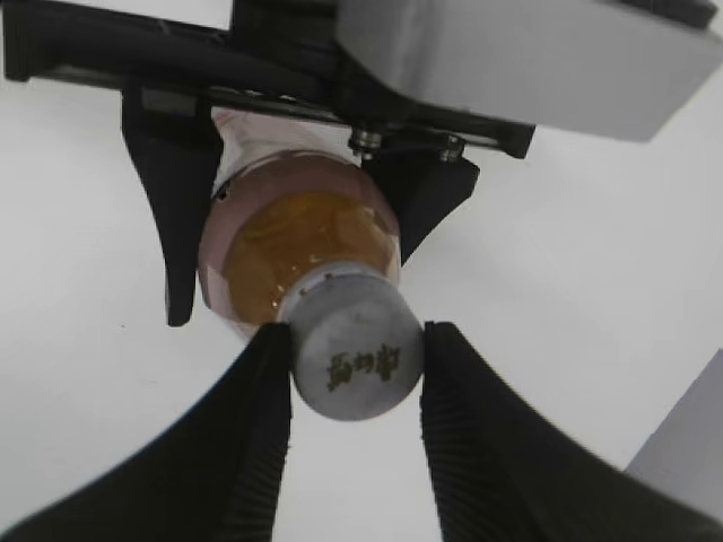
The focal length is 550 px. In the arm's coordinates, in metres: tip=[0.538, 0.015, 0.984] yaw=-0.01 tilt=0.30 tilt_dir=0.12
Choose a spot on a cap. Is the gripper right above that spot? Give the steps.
Cap: pixel (355, 328)
Where the gripper would land: (358, 366)
Error right in the image ~ -0.002 m
Error up in the image ~ 0.013 m
Image right, in the arm's axes = (cos(yaw), sin(yaw)) = (cos(-0.01), sin(-0.01)) = (1.000, -0.010)
Image up, in the arm's axes = (-sin(yaw), cos(yaw)) = (0.010, 1.000)
Move = error right * image right + error up * image up = -0.002 * (1.000, -0.010) + 0.013 * (0.010, 1.000) = (-0.002, 0.013) m
New position = tip + move = (0.538, 0.015) + (-0.002, 0.013) = (0.536, 0.028) m
Distance to move = sqrt((-0.002)**2 + 0.013**2) = 0.013 m
Lined up (within 0.02 m)? 0.013 < 0.02, so yes
